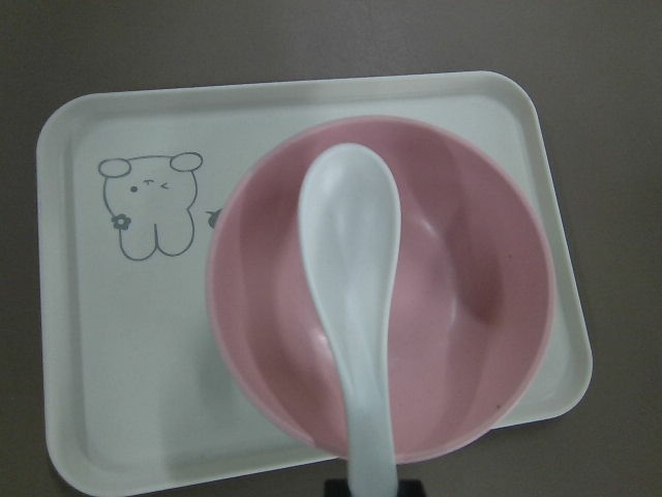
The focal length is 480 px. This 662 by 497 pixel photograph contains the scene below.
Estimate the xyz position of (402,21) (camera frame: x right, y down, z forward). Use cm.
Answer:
(4.9, -15.3, 32.4)

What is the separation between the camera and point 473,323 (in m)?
0.229

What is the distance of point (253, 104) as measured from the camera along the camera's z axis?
0.965ft

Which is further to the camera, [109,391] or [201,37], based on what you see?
[201,37]

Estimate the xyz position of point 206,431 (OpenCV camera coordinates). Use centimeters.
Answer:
(-6.7, 9.8, 25.4)

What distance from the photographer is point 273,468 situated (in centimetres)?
25.3

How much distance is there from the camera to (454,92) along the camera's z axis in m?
0.314

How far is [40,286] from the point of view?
25.4 centimetres

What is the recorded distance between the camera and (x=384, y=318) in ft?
0.521

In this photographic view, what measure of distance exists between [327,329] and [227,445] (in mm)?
137

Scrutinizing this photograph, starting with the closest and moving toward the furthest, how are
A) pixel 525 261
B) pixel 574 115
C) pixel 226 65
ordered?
1. pixel 525 261
2. pixel 226 65
3. pixel 574 115

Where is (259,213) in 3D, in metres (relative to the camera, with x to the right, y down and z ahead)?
(-0.031, -0.014, 0.207)

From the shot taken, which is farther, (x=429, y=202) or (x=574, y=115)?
(x=574, y=115)

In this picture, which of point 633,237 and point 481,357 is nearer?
point 481,357

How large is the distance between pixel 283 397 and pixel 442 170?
124 mm

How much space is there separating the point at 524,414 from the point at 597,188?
0.516 ft

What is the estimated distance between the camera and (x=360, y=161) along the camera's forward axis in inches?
6.68

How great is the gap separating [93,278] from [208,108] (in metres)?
0.119

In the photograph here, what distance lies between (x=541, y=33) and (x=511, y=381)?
260 millimetres

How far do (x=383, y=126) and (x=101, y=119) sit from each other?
17.4 centimetres

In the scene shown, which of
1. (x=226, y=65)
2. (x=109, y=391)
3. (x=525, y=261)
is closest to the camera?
(x=525, y=261)

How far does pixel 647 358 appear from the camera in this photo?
11.84 inches

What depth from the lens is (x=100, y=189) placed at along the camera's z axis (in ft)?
0.893
